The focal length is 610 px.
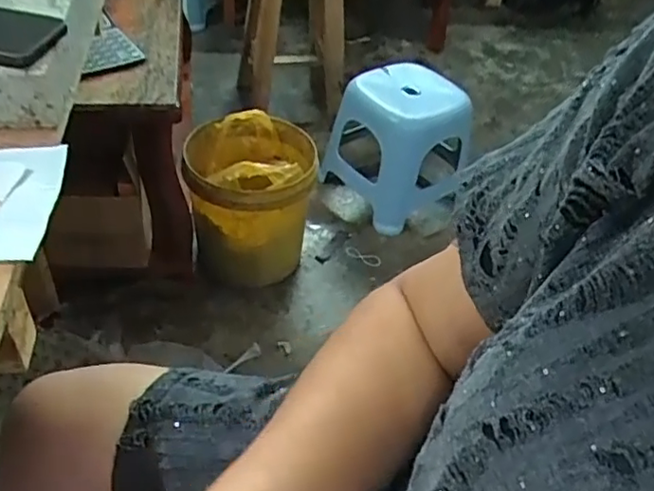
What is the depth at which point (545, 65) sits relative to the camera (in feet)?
7.834

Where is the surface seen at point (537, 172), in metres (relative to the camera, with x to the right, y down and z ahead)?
(0.094, -0.032, 0.272)

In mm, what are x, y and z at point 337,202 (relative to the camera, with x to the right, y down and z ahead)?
(29, -115, 1626)

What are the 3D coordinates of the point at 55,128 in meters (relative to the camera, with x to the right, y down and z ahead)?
(-0.237, -0.102, 0.534)

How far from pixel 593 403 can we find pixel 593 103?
120mm

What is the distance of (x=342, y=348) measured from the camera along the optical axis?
35.6 centimetres

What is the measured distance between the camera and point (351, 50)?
207.2cm

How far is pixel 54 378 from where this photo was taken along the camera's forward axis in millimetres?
556

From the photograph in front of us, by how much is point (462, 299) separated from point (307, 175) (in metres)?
0.907

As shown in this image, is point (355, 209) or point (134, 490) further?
point (355, 209)

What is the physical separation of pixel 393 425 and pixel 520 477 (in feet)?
0.447

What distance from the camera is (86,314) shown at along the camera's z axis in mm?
1213

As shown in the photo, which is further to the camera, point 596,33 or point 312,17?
point 596,33

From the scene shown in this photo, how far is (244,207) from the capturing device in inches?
45.92

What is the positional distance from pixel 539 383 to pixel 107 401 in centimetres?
45.7

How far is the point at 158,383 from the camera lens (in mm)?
514

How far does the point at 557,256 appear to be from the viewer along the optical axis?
0.243m

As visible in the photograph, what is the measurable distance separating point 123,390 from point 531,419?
44.6 cm

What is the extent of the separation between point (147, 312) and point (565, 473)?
1.158 metres

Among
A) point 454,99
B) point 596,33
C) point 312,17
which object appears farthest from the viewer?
point 596,33

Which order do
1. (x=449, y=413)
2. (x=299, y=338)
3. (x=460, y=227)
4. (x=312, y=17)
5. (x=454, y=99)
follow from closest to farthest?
1. (x=449, y=413)
2. (x=460, y=227)
3. (x=299, y=338)
4. (x=454, y=99)
5. (x=312, y=17)

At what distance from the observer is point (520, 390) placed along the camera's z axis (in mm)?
210

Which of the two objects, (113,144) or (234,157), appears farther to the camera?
(234,157)
